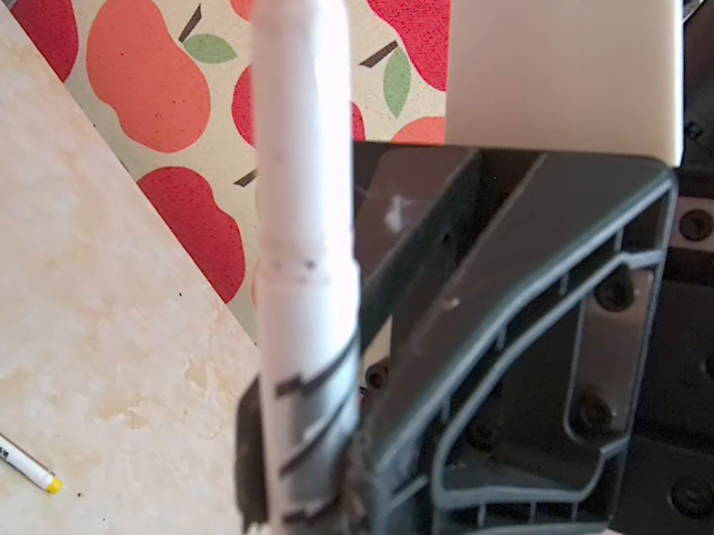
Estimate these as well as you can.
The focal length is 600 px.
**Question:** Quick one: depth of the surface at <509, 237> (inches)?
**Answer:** Roughly 3.6 inches.

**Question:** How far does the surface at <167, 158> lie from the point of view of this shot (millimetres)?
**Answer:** Somewhere near 759 millimetres.

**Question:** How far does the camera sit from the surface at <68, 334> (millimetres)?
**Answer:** Around 464 millimetres.

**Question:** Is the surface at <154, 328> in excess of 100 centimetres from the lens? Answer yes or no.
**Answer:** No.

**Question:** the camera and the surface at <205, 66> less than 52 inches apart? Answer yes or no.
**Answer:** Yes.

